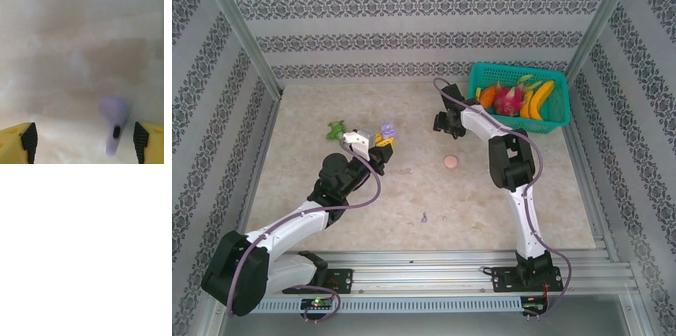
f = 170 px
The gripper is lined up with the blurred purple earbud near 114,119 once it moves 1.6cm to the right and 0.4cm up.
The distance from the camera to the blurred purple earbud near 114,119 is 9.7cm.
